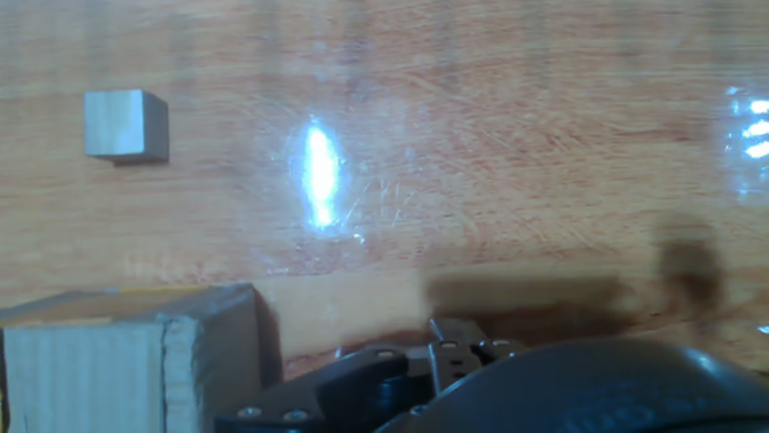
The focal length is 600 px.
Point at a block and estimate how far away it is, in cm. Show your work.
Pixel: (126, 114)
Endpoints: (86, 128), (167, 125)
Apparent span = √((167 - 86)² + (128 - 125)²) = 81 px
True span ≈ 3.8 cm
Distance = focal length · true span / apparent span = 600 · 3.8 / 81 = 28.1 cm
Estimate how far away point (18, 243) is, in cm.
31.1
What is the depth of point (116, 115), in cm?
28.2
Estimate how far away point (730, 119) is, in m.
0.298
